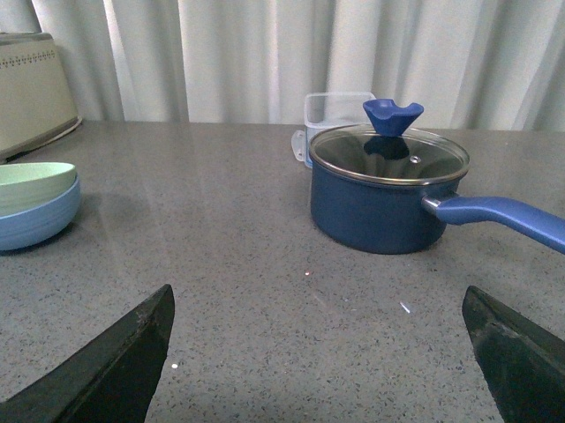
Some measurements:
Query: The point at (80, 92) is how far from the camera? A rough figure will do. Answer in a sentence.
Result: The point at (80, 92) is at a depth of 78 cm.
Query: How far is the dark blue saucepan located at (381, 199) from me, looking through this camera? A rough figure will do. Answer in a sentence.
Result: The z-distance from the camera to the dark blue saucepan located at (381, 199) is 33 cm.
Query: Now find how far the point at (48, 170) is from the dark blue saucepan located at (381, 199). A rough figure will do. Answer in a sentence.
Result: distance from the dark blue saucepan located at (381, 199) to the point at (48, 170) is roughly 39 cm
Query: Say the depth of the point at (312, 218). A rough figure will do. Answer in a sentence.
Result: The point at (312, 218) appears at a camera distance of 43 cm.
